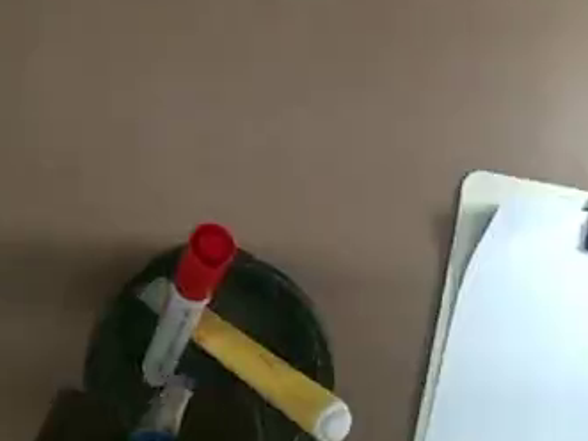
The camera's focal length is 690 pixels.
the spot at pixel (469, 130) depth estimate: 356 mm
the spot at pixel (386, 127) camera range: 350 mm
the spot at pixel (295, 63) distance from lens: 342 mm
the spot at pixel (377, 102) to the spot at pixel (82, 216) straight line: 156 mm
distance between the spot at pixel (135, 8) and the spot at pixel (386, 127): 137 mm
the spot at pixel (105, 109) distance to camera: 328 mm
